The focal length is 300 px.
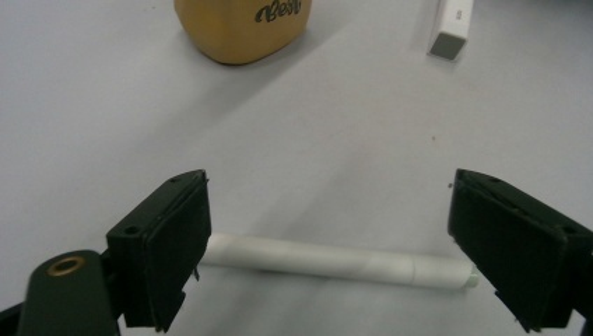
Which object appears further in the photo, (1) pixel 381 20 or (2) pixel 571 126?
(1) pixel 381 20

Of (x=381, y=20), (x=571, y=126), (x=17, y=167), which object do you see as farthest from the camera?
(x=381, y=20)

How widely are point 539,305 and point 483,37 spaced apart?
0.220m

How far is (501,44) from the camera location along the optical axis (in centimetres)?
22.0

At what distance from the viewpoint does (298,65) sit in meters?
0.194

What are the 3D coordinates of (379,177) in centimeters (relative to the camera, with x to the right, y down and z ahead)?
(4.3, 0.5, 15.7)

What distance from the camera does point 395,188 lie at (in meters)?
0.154

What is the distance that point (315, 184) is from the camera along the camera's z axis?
5.99 inches

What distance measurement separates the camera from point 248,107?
0.174 metres

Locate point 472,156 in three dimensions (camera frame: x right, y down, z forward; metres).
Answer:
(0.097, -0.007, 0.168)

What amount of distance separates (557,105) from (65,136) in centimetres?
29.0

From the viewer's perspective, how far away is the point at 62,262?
6.2 centimetres

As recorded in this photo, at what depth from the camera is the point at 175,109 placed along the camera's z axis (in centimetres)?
16.9

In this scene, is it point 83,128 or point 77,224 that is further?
point 83,128

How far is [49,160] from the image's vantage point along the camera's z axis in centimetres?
14.8

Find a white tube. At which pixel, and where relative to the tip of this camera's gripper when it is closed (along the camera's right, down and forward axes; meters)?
(329, 261), offset (0.004, 0.030, 0.010)

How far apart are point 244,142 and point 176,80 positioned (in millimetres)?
61

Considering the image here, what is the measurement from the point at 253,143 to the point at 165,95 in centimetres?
6.1
